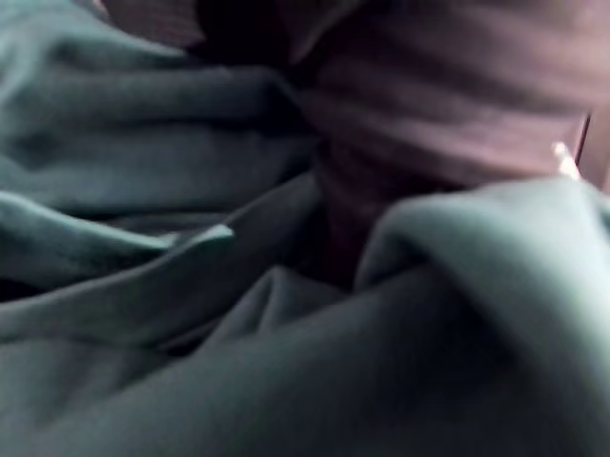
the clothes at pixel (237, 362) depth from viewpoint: 3.8 cm
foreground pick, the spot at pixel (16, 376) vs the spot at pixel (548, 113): the spot at pixel (16, 376)
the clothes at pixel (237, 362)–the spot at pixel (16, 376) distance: 4.7 cm
